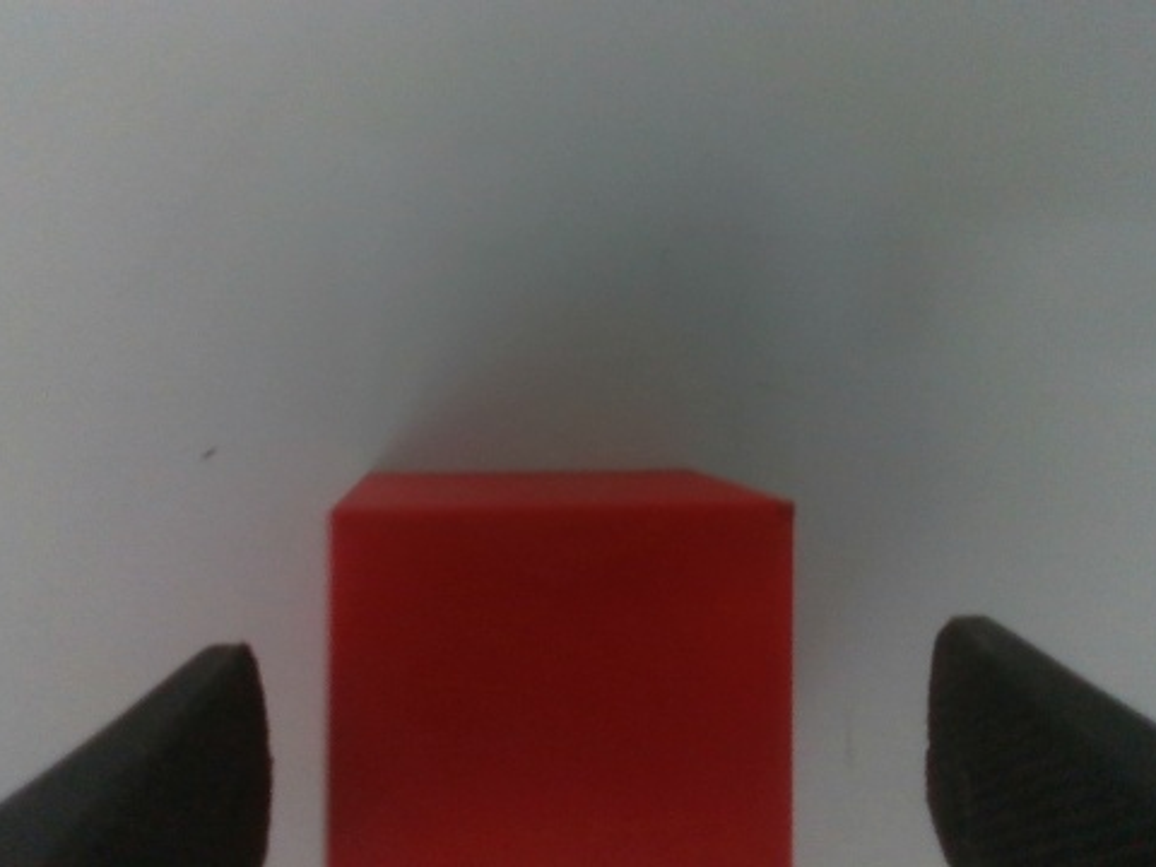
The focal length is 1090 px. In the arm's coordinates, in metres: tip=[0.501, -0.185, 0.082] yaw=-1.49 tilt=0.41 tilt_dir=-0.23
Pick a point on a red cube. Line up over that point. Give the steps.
Red cube: pixel (559, 663)
Going straight down, the gripper lands at: (617, 698)
Offset right in the image: about -0.007 m
Offset up in the image: about 0.005 m
Image right, in the arm's axes = (cos(yaw), sin(yaw)) = (cos(-1.49), sin(-1.49)) = (0.081, -0.997)
Image up, in the arm's axes = (-sin(yaw), cos(yaw)) = (0.997, 0.081)
Move = offset right * image right + offset up * image up = -0.007 * (0.081, -0.997) + 0.005 * (0.997, 0.081) = (0.004, 0.007) m
Goal = tip + move = (0.501, -0.185) + (0.004, 0.007) = (0.505, -0.178) m
Distance to move = sqrt(0.004^2 + 0.007^2) = 0.008 m
Lined up before the move (within 0.02 m)? 0.008 < 0.02, so yes
